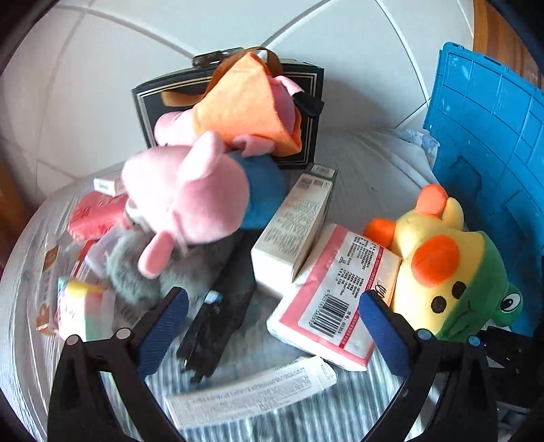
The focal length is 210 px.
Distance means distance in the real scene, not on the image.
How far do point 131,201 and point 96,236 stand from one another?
0.321 ft

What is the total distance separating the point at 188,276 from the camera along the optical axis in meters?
0.165

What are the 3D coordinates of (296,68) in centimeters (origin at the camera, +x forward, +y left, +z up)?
(22.2, -3.5, 21.4)

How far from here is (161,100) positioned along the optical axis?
0.213 meters

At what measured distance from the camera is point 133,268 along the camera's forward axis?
0.139 m

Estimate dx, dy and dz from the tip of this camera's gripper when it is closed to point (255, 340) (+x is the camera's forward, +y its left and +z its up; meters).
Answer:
(0.059, 0.014, -0.080)

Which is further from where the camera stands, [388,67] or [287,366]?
[388,67]

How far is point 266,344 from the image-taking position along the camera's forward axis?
187mm

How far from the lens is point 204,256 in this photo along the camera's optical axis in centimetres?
18.1

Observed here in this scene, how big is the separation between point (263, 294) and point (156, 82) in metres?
0.297

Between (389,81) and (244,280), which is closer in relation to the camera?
(244,280)

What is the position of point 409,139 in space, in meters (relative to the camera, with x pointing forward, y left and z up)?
(0.483, -0.416, 0.262)

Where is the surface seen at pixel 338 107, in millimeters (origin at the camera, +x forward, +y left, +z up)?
(413, -158, 280)

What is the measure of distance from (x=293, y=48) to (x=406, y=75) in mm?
304

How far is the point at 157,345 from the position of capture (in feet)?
0.226

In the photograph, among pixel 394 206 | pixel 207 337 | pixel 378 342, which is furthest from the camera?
pixel 394 206

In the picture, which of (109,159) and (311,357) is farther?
(109,159)

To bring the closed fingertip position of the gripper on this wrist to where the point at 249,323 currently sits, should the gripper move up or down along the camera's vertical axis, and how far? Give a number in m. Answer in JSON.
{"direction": "down", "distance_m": 0.065}

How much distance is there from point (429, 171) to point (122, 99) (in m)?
0.728

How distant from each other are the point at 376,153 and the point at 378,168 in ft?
0.223

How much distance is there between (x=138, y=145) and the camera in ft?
1.303

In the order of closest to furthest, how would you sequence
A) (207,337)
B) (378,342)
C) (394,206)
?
(378,342), (207,337), (394,206)

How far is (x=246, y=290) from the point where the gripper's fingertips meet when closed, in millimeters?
63

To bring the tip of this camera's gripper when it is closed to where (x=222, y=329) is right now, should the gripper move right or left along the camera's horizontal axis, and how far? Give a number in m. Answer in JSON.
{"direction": "left", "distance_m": 0.043}

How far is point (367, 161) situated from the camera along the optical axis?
1.310 ft

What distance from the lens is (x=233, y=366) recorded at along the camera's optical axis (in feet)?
0.562

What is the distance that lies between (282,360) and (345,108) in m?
0.505
